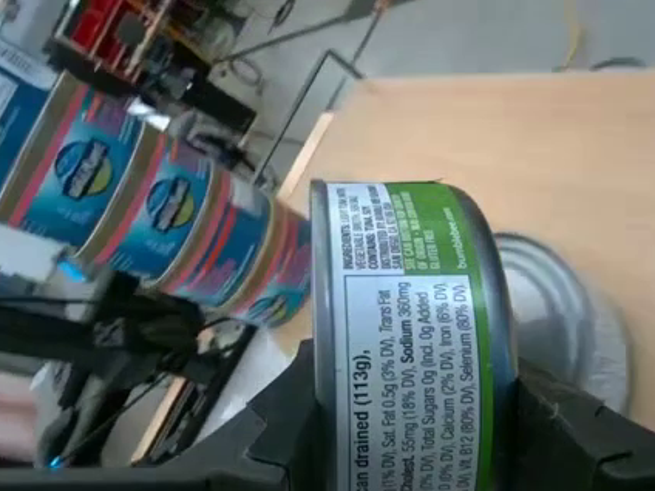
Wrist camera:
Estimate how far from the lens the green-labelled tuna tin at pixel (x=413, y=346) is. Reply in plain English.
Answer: The camera sees the green-labelled tuna tin at pixel (x=413, y=346) at a depth of 8.5 centimetres.
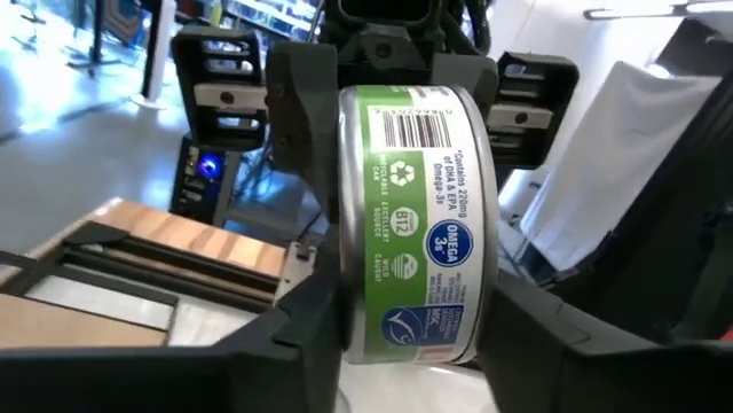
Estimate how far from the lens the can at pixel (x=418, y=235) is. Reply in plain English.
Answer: The camera sees the can at pixel (x=418, y=235) at a depth of 7.9 centimetres.
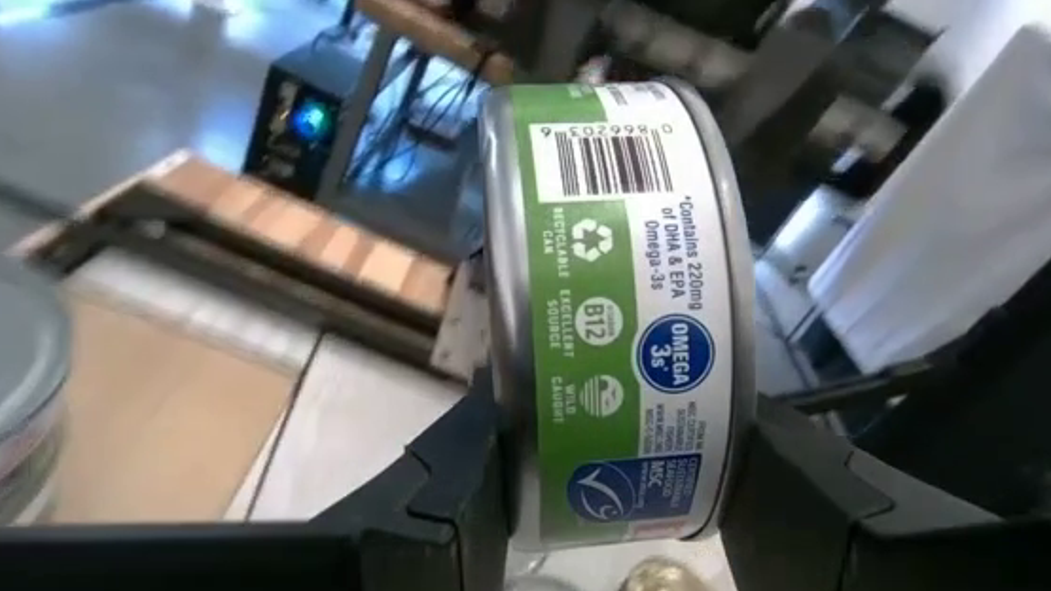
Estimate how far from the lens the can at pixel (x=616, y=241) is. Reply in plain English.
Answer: The camera sees the can at pixel (x=616, y=241) at a depth of 7.9 centimetres.
